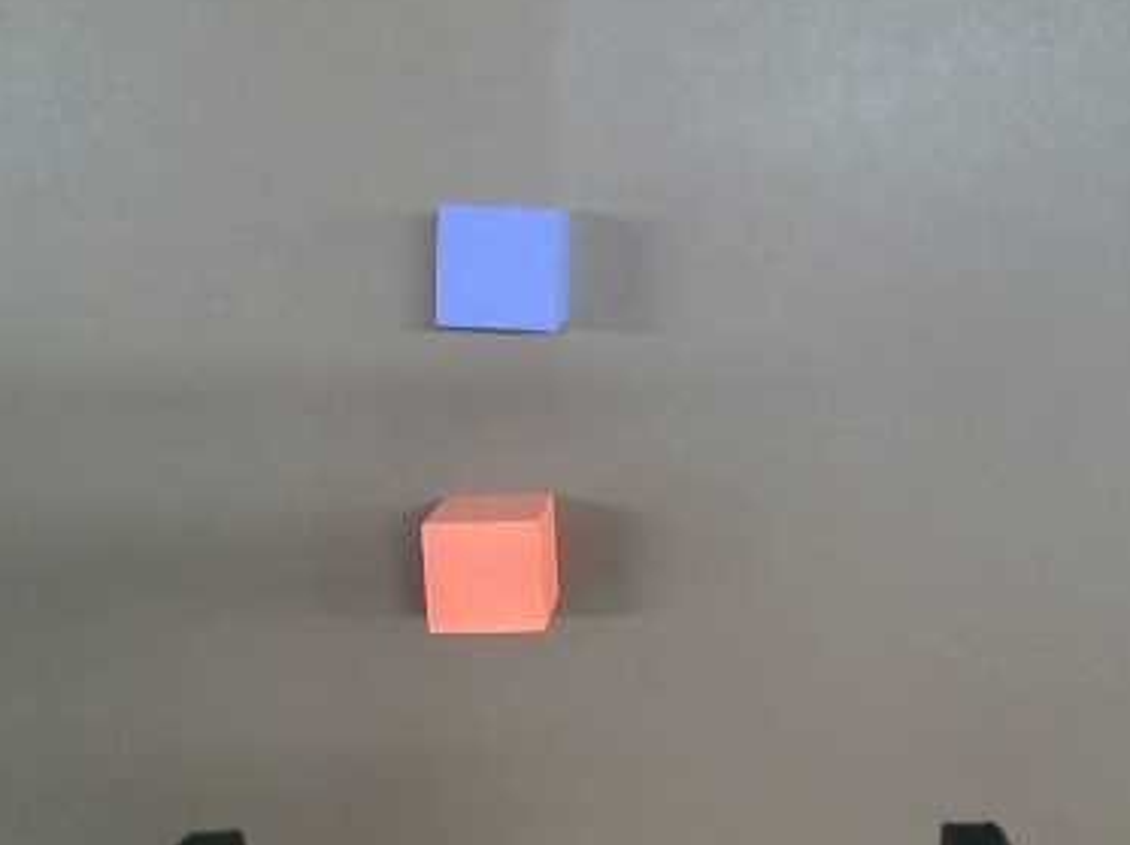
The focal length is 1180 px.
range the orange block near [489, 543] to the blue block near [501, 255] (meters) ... 0.149
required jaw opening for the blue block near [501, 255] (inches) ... 2.5
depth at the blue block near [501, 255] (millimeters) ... 578
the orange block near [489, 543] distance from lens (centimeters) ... 60.9
